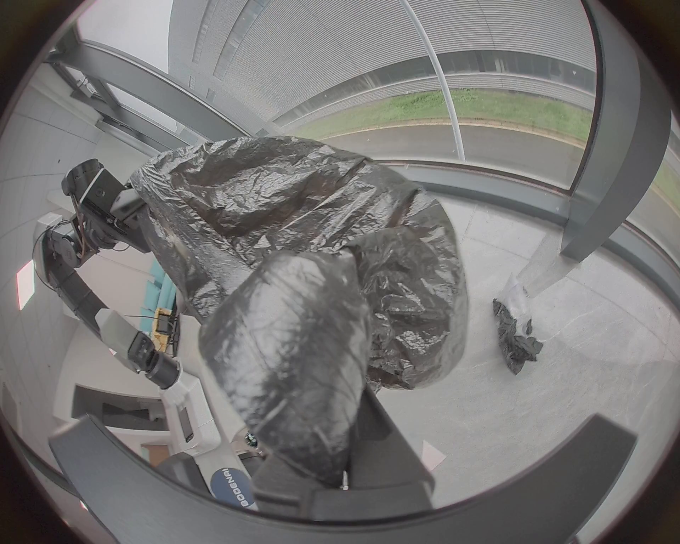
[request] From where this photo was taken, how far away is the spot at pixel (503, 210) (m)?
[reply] 0.379 metres
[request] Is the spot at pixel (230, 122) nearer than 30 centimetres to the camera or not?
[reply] no
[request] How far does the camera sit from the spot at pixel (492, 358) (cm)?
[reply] 32.0 centimetres
